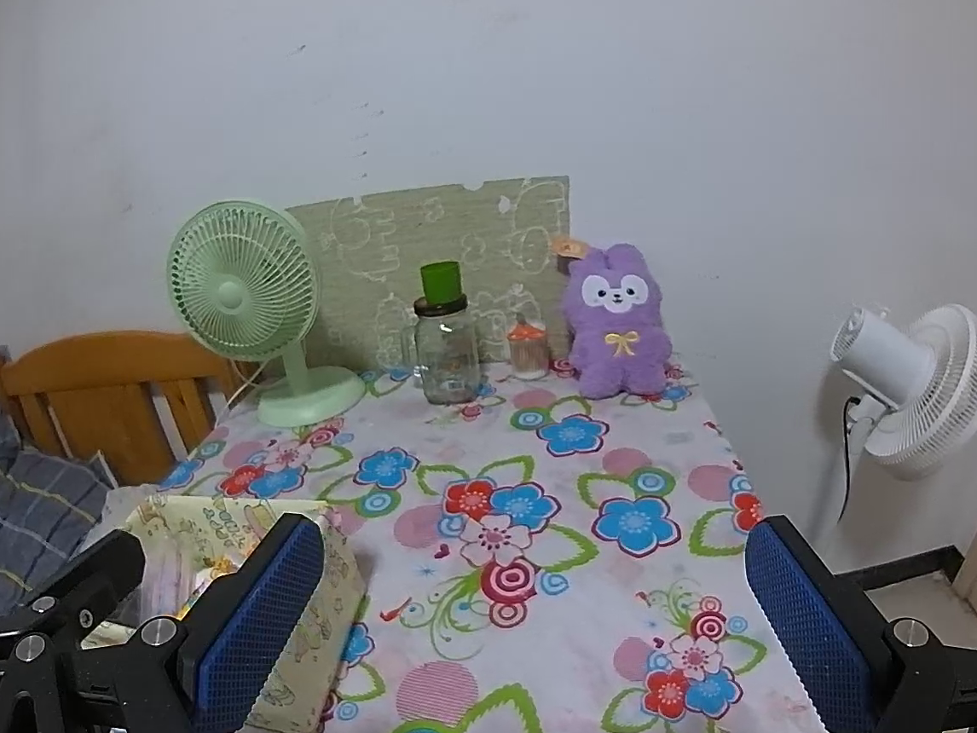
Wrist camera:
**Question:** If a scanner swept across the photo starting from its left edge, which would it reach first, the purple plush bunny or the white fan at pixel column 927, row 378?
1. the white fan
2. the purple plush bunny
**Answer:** 2.

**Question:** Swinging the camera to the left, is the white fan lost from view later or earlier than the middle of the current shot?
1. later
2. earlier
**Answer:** 2.

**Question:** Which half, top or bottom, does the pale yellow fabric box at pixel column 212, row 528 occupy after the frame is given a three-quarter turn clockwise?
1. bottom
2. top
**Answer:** 1.

